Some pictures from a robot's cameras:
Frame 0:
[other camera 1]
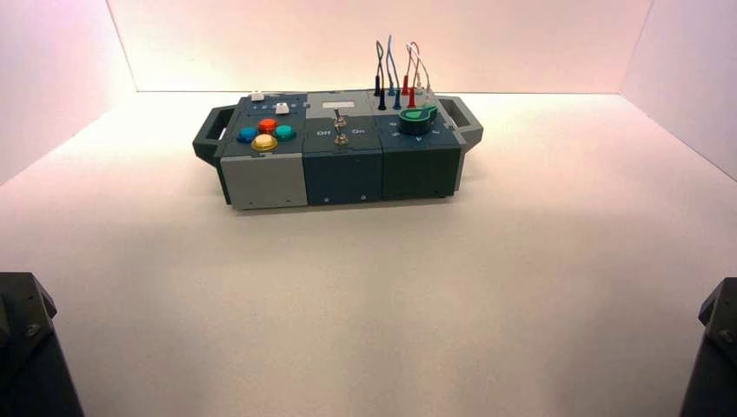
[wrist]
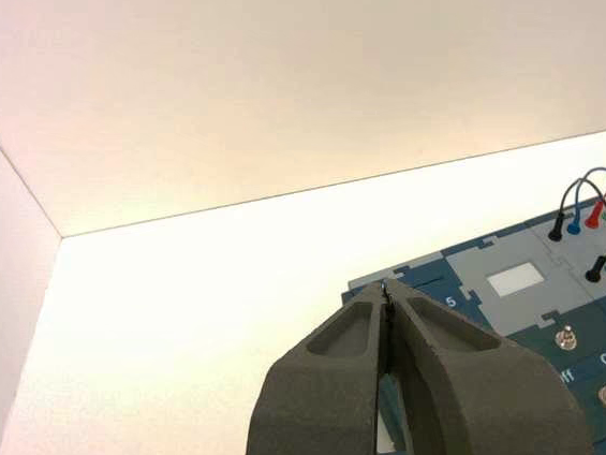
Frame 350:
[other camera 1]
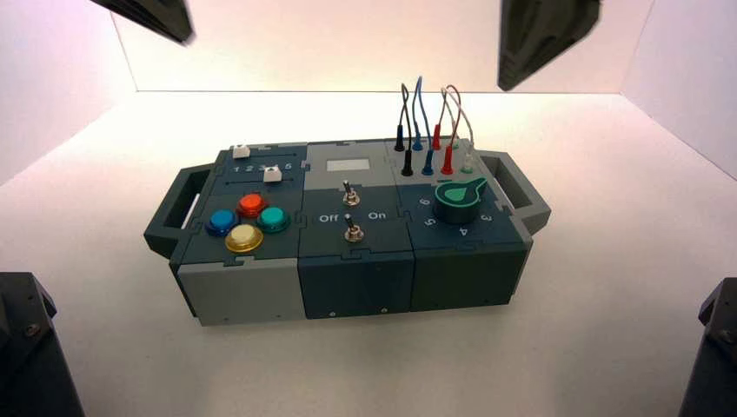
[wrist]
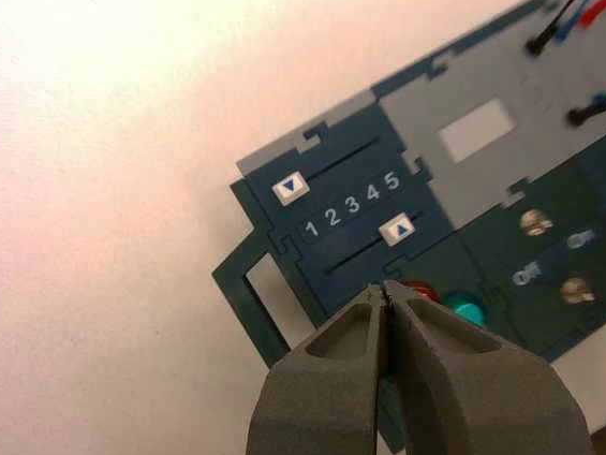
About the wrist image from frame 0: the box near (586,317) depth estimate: 37.9 cm.
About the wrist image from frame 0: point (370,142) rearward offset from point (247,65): 10.2 cm.
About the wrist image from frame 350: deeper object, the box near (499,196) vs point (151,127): Point (151,127).
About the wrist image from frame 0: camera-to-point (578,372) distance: 34.8 cm.
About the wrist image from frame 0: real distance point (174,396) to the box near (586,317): 40.4 cm.
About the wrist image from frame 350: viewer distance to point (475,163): 29.5 cm.
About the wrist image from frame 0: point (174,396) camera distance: 49.3 cm.
